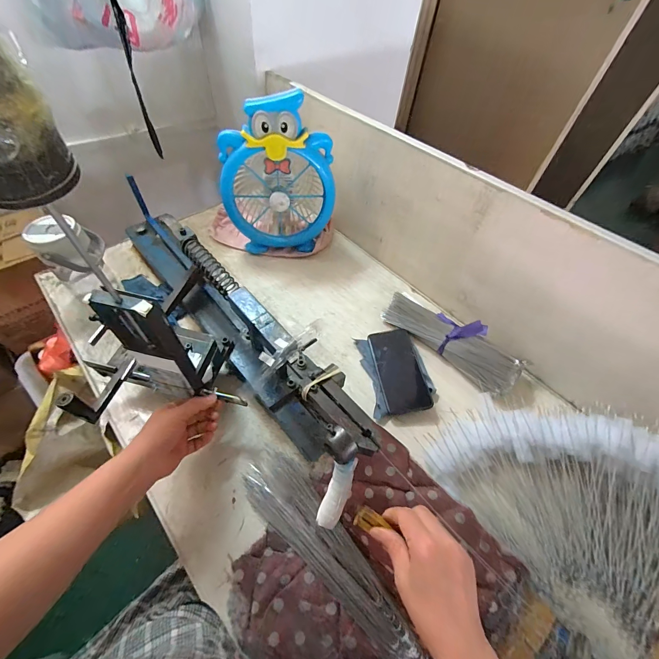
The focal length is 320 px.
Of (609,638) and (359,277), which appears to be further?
(359,277)

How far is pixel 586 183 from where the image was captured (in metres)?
1.989

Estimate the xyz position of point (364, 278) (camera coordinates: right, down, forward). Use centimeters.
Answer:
(7.9, -11.5, 73.0)

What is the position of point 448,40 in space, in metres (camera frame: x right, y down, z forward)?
(0.427, -1.039, 1.155)

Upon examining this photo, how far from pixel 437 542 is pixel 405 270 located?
0.524 metres

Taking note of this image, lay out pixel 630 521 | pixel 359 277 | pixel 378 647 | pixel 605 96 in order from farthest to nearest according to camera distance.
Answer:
pixel 605 96, pixel 359 277, pixel 630 521, pixel 378 647

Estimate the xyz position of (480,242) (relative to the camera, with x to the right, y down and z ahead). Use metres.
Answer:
(0.256, -0.148, 0.548)

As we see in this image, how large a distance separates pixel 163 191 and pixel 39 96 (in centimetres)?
106.2

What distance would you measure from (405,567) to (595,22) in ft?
4.282

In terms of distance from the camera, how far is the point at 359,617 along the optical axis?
377 mm

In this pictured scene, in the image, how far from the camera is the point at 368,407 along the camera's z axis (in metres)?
0.541

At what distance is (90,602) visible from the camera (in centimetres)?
48.9

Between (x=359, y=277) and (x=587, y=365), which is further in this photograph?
(x=359, y=277)

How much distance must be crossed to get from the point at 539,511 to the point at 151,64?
126.4 centimetres

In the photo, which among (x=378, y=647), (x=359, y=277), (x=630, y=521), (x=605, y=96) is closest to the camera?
(x=378, y=647)

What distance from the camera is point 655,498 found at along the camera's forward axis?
43.2cm

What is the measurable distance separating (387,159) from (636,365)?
20.06 inches

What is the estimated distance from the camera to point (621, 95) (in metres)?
1.681

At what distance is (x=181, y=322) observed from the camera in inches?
25.12

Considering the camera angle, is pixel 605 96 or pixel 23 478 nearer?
pixel 23 478

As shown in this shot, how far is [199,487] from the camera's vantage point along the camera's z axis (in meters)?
0.462

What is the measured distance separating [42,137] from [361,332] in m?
0.518

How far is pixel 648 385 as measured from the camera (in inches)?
17.78
